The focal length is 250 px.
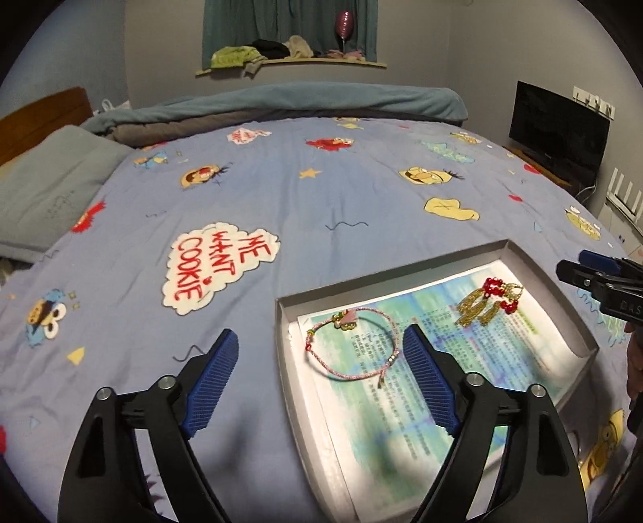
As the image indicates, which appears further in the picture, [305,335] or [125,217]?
[125,217]

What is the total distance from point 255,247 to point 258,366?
156 mm

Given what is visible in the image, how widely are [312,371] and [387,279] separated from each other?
10.9 centimetres

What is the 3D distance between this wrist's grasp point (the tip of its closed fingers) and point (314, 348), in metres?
0.082

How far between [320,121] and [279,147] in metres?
0.337

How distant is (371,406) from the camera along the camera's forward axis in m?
0.164

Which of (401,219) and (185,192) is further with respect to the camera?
(185,192)

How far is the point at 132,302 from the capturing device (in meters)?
0.230

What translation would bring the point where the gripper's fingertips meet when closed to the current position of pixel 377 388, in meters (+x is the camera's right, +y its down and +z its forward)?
(0.045, 0.061, 0.044)

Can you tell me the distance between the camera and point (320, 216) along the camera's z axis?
13.75 inches

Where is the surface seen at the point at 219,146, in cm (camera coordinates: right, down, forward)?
(-29.8, -34.8, 62.1)

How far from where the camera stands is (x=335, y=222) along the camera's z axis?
0.337 meters

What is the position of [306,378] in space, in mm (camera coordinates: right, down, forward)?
(-12, 90, 184)

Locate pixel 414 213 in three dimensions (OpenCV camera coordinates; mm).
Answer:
(142, -80, 353)

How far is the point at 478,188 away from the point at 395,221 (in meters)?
0.268

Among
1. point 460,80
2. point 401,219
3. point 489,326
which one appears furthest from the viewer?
point 460,80

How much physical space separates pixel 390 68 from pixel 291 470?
8.293ft

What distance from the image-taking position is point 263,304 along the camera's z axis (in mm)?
240

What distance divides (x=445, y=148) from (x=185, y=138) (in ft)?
2.964

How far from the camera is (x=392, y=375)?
0.182 m

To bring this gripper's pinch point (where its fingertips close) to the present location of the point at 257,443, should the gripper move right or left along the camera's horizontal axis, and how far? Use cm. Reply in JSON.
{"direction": "left", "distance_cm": 4.7}

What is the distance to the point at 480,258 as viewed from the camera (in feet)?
0.831

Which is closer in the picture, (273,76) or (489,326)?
(489,326)

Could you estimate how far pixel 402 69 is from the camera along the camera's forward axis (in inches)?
64.91

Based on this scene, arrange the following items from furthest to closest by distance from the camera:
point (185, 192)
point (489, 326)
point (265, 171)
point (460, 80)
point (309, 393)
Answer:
point (460, 80), point (265, 171), point (185, 192), point (489, 326), point (309, 393)

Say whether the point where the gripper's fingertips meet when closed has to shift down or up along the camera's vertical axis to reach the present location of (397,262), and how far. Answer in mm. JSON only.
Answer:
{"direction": "up", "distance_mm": 38}

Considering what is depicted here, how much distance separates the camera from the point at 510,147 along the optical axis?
3.934ft
